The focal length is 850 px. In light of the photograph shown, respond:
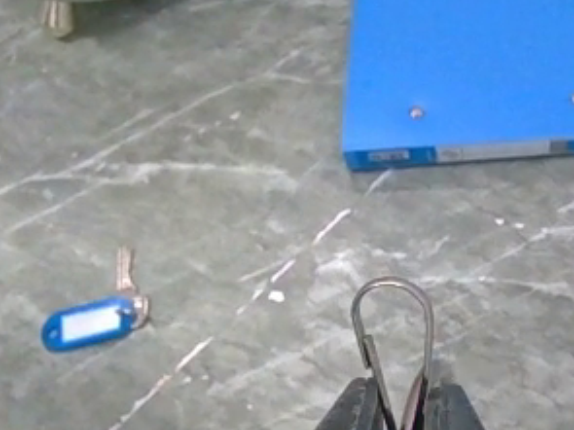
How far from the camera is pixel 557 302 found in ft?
1.305

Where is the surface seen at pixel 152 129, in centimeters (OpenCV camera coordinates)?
(-7.6, -4.9, 52.5)

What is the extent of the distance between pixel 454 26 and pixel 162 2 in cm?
20.0

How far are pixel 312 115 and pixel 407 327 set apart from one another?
5.99 inches

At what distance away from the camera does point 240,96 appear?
1.720 ft

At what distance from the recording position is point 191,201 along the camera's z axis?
48.7cm

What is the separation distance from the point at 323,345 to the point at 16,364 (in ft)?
0.517

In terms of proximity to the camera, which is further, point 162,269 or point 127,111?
point 127,111

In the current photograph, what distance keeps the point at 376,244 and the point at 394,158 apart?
4.9 centimetres

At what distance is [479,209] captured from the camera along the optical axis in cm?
44.0

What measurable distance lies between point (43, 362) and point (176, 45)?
21.9cm

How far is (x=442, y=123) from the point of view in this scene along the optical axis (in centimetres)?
45.3

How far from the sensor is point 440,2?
515mm

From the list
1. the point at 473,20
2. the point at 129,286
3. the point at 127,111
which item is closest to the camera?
the point at 129,286

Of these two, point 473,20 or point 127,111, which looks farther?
point 127,111

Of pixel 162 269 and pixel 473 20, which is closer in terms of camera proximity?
pixel 162 269

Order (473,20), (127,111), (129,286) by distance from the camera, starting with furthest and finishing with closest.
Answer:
(127,111)
(473,20)
(129,286)

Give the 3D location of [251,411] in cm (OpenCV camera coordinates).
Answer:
(-1.6, 9.3, 40.4)

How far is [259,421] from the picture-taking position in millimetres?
401

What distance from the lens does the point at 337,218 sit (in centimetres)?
45.7

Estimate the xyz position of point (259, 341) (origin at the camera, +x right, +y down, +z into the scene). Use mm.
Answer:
(-13, 63, 425)

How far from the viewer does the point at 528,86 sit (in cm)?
45.5

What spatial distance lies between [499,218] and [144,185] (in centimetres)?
20.1
